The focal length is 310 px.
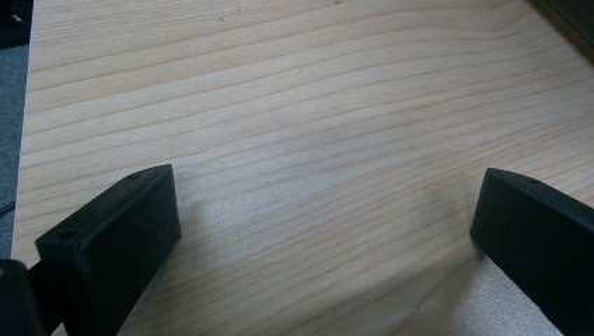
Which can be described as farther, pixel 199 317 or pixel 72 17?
pixel 72 17

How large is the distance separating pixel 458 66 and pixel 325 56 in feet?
0.19

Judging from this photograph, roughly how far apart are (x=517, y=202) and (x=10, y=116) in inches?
43.73

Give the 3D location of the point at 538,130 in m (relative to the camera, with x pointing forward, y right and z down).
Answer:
(0.120, 0.096, -0.015)

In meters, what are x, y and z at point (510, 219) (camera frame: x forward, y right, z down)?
(0.076, 0.053, 0.013)

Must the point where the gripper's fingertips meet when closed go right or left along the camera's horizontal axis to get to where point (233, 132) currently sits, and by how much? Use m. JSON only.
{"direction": "left", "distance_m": 0.034}

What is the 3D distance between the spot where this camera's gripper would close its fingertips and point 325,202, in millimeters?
8

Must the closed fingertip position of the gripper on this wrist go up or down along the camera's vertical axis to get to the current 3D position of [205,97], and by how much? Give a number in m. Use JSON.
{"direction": "up", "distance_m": 0.036}

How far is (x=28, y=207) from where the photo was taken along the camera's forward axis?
0.10m

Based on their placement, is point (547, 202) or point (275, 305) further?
point (275, 305)

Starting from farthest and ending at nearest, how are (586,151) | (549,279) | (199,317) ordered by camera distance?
(586,151) > (199,317) > (549,279)

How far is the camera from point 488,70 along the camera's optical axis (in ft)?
0.43

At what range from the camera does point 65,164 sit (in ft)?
0.36

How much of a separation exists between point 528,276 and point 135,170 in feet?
0.40

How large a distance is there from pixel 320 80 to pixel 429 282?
86 mm

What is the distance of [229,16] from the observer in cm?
14.3

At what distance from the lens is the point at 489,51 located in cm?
13.6

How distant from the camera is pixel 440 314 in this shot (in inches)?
3.65

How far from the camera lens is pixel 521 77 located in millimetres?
129

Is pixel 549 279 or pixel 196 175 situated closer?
pixel 549 279

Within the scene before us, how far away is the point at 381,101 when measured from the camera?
12.5 cm

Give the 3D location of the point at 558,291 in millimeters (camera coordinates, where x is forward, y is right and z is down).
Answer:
(65, 56, 26)

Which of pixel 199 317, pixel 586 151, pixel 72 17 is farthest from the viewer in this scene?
pixel 72 17

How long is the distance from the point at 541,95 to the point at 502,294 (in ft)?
0.28

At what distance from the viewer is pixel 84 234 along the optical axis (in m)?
0.06

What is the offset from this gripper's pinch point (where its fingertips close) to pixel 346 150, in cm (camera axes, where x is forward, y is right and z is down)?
(0.1, 0.9, -1.4)

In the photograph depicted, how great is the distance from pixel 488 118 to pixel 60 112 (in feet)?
0.56
